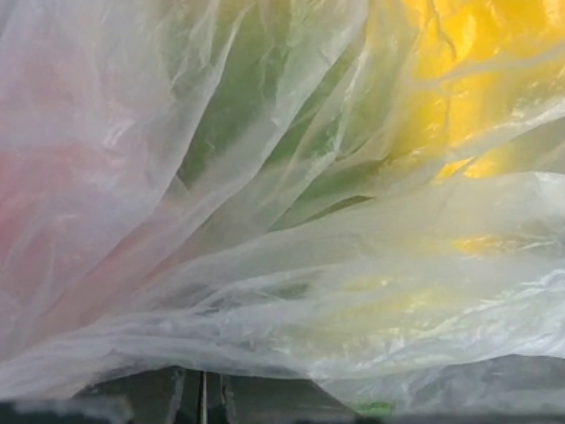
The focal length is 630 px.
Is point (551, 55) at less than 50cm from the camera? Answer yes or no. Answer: Yes
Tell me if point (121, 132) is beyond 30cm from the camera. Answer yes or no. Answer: No
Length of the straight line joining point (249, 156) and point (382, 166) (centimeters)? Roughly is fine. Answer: 4cm
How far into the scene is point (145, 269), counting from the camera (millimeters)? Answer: 134mm
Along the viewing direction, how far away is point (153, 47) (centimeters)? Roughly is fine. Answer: 16cm
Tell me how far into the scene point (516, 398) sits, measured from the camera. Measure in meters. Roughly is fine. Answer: 0.20m
